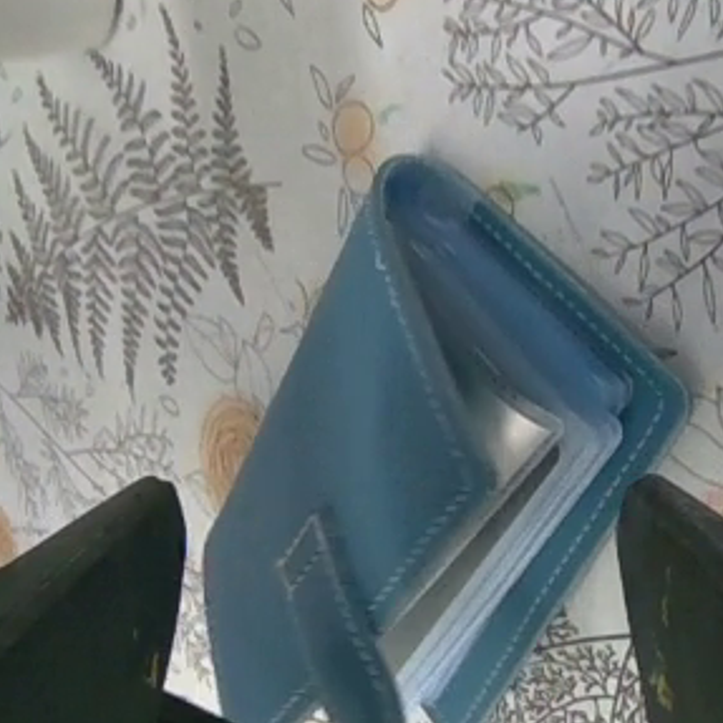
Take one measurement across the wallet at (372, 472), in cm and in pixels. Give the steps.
Real size ≈ 6.8 cm
Endpoints: (270, 405), (562, 598)
Apparent size = sqrt((562 - 270)^2 + (598 - 405)^2) = 350 px
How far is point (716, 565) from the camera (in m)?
0.108
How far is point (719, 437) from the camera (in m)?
0.181
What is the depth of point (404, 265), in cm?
18.9
